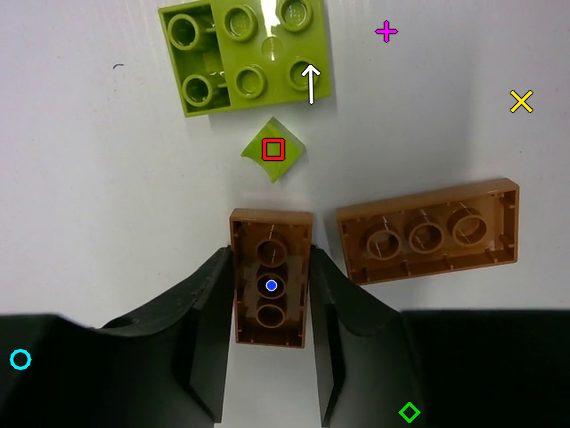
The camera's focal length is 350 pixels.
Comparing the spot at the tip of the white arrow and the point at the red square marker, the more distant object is the point at the red square marker.
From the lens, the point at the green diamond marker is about 4.0 cm away.
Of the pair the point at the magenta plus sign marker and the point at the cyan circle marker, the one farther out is the point at the magenta plus sign marker.
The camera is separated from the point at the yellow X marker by 11.9 cm.
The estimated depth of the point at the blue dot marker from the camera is 14.5 cm.
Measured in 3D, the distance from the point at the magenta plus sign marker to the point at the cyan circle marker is 12.4 cm.
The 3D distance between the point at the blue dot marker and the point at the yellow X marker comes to 11.4 cm.
